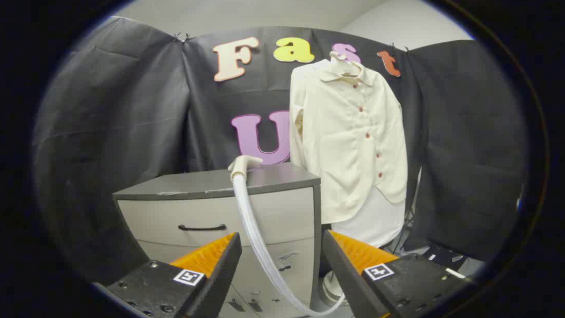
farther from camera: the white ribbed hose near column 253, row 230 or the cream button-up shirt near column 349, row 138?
The cream button-up shirt
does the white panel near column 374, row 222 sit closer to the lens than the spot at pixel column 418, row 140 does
Yep
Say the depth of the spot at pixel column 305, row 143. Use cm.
About 54.8 centimetres
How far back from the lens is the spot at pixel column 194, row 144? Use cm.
About 82.2 centimetres
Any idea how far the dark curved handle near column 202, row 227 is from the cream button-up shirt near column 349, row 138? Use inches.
About 21.5 inches
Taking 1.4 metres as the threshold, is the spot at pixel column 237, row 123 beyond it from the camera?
Nope
